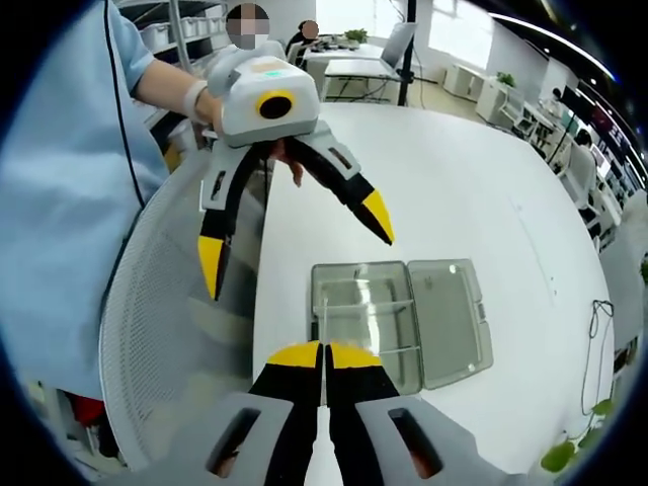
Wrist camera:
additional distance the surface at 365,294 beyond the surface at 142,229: 4 inches
